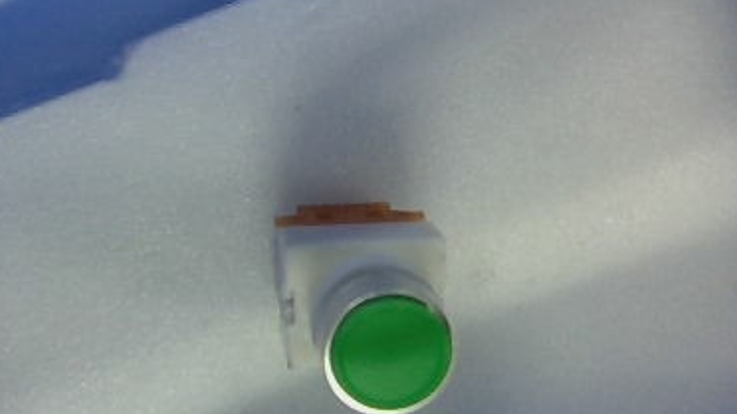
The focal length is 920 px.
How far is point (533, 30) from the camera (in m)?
0.25
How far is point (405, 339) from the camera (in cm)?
20.5
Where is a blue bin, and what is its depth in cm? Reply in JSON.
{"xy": [133, 12], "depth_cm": 11.5}
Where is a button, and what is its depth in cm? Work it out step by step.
Position in the image: (387, 349)
Endpoints: (325, 354), (452, 354)
Size in the image = 452 − 325 = 127 px
Actual size ≈ 2.8 cm
Depth = focal length × actual size / size in the image = 920 × 2.8 / 127 = 20.3 cm
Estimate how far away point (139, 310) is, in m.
0.26
